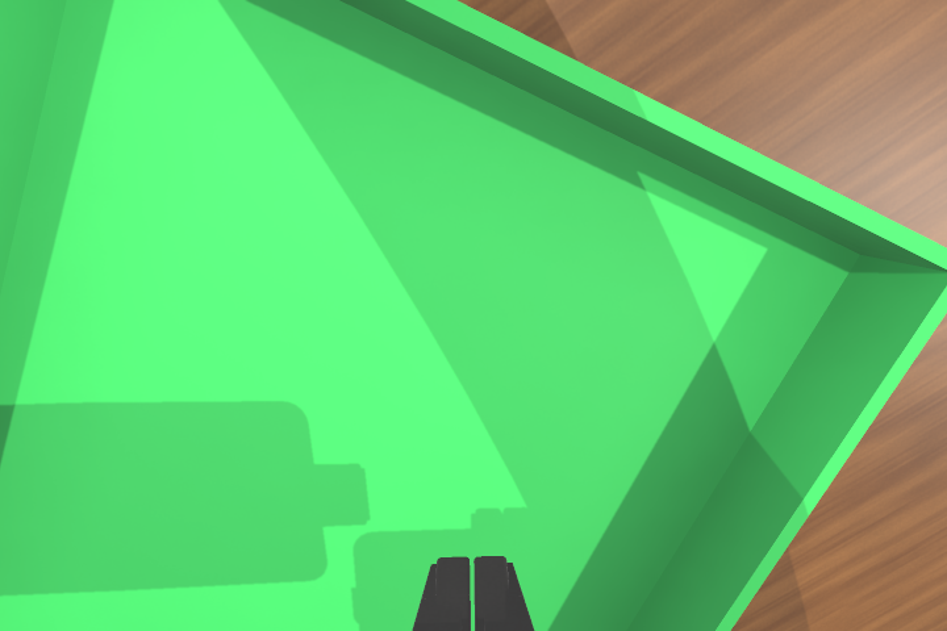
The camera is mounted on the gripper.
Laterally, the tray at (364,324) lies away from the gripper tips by 1.1 inches to the left.
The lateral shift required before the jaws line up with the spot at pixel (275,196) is 1.9 inches to the left.
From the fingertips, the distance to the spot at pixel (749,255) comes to 4.3 inches.
